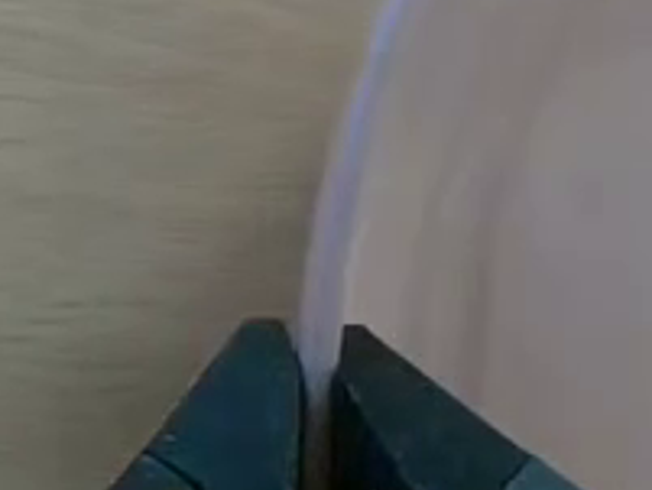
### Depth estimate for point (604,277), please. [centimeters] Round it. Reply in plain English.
It's 14 centimeters away.

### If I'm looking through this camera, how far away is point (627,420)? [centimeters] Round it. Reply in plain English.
That's 15 centimeters.

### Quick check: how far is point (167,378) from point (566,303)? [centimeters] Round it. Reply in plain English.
approx 5 centimeters

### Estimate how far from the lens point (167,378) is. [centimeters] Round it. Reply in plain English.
11 centimeters.

